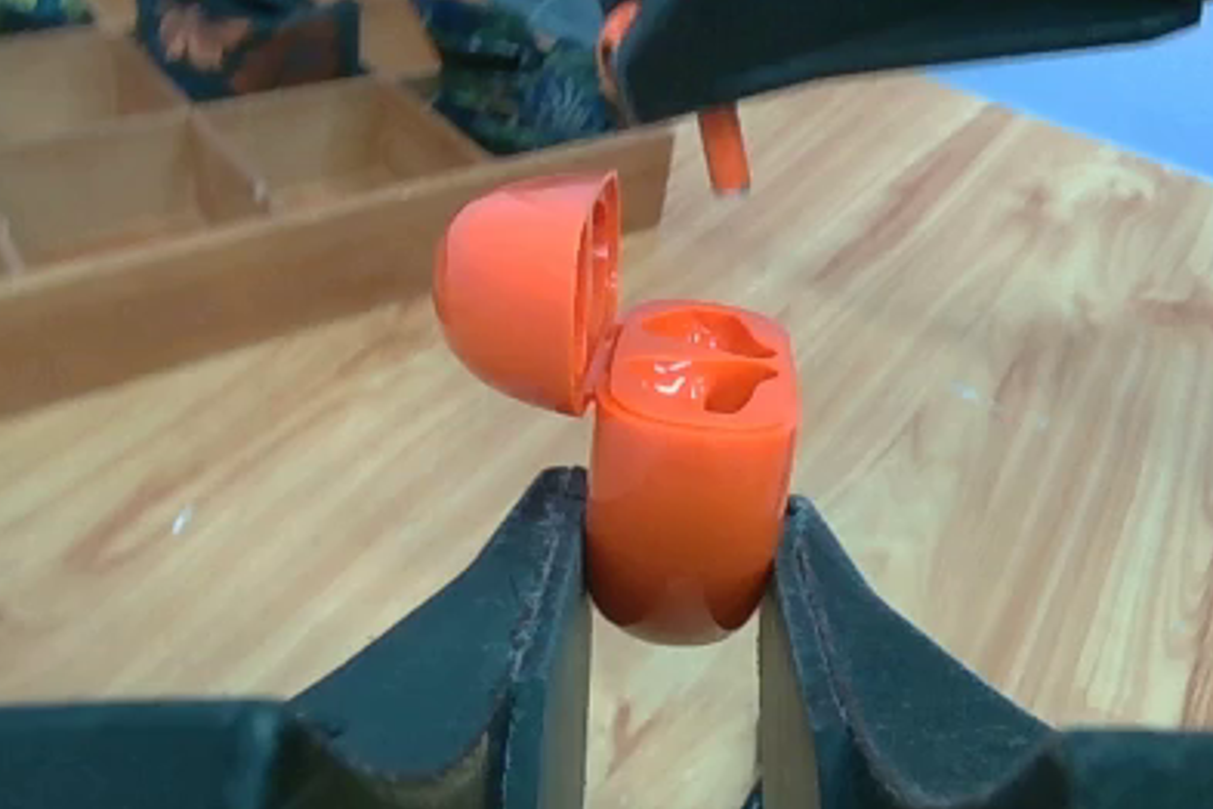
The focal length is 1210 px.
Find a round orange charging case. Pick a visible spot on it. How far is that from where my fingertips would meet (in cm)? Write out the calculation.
Where the fingertips would meet: pixel (679, 510), depth ≈ 14.9 cm
Round orange charging case: pixel (689, 381), depth ≈ 11.7 cm
Ahead = object depth − fingertip depth = 11.7 − 14.9 = -3.2 cm
Right of the fingertips ≈ 0.1 cm
Down from the fingertips ≈ -1.6 cm
Total distance = √(ahead² + right² + down²) = √((-3.2)² + 0.1² + (-1.6)²) = 3.6 cm
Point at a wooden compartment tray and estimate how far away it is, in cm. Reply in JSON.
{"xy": [100, 226], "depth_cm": 46.2}
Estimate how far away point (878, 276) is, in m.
0.539
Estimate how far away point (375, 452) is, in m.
0.399
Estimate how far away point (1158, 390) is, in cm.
50.2
